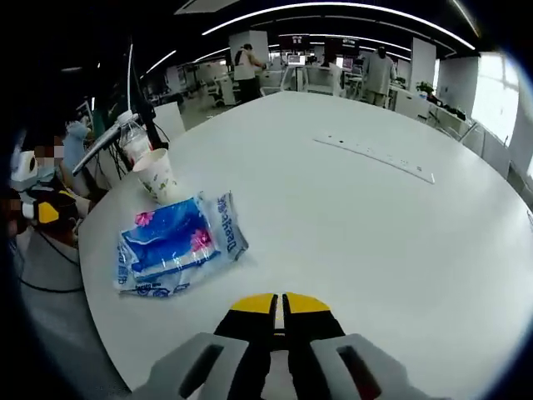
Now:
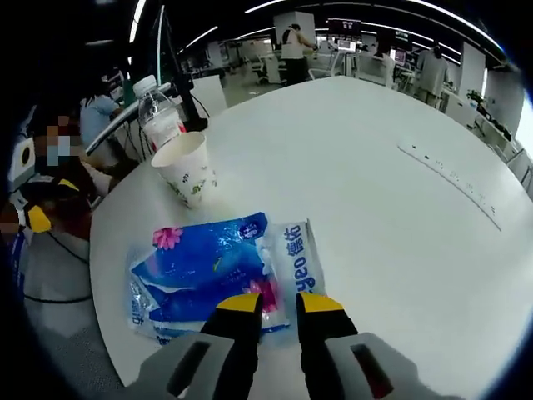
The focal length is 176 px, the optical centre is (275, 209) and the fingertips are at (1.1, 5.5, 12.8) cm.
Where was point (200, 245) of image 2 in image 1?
[165, 217]
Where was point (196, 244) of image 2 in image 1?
[163, 217]
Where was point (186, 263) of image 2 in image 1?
[157, 228]
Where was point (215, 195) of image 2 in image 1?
[176, 192]
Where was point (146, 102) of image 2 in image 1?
[126, 128]
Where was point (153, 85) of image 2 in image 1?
[130, 117]
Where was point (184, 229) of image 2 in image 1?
[155, 211]
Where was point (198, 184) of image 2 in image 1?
[164, 182]
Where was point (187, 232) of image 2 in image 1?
[158, 212]
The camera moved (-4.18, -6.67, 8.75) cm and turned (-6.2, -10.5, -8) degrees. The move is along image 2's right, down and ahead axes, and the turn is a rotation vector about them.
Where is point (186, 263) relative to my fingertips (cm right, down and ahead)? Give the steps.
Match in image 1: (157, 228)
Lens distortion: too large to triangulate
Estimated depth ~ 14.0 cm
Right of the camera ~ -8.0 cm
Down from the camera ~ 5.0 cm
Offset = (right, down, depth) - fingertips = (-8.0, 5.0, 14.0) - (1.1, 5.5, 12.8) = (-9.1, -0.5, 1.2) cm
Between the fingers? no
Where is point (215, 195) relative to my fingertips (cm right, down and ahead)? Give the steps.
Match in image 1: (176, 192)
Lens distortion: too large to triangulate
Estimated depth ~ 21.4 cm
Right of the camera ~ -7.6 cm
Down from the camera ~ -1.7 cm
Offset = (right, down, depth) - fingertips = (-7.6, -1.7, 21.4) - (1.1, 5.5, 12.8) = (-8.7, -7.2, 8.6) cm
Between the fingers? no
